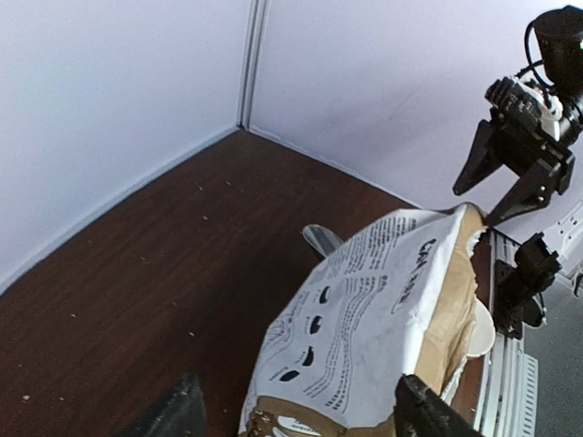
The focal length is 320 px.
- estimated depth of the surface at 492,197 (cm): 64.3
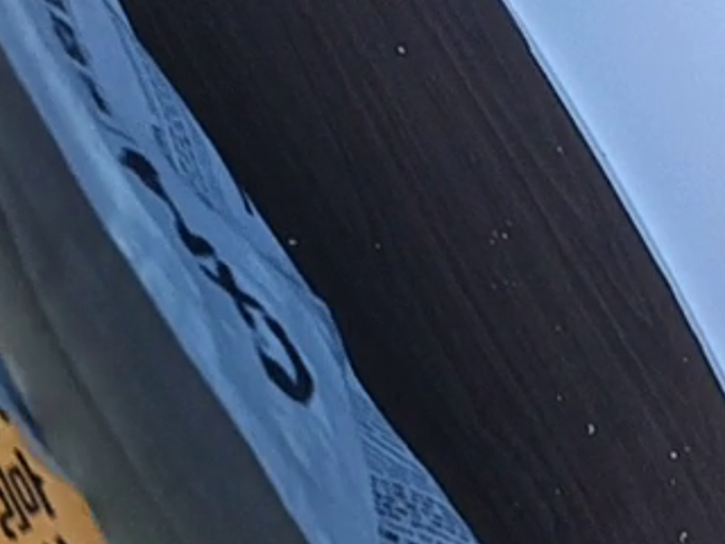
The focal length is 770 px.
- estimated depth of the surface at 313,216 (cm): 41.4
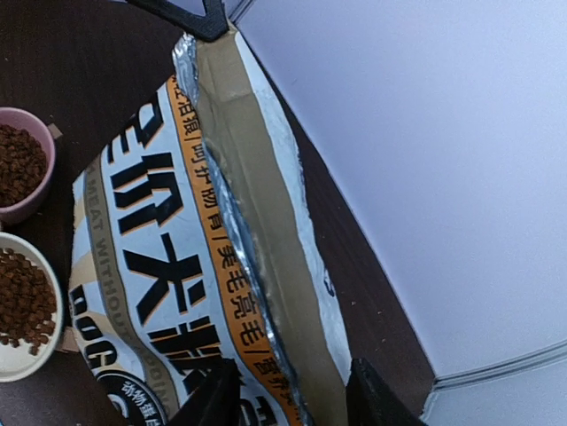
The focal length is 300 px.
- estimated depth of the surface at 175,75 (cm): 15.8
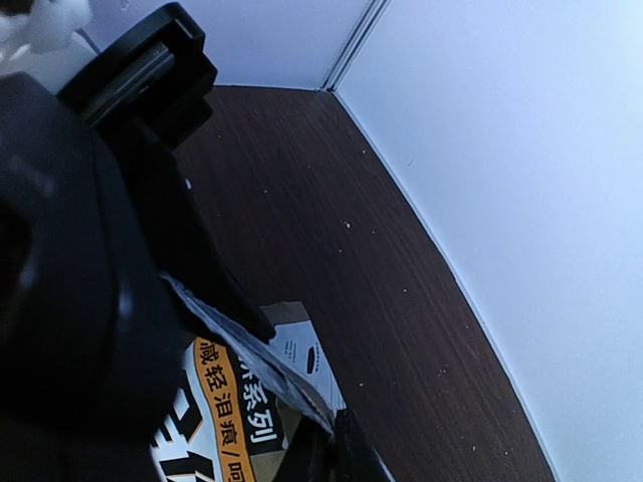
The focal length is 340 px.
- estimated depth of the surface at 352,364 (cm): 41.8
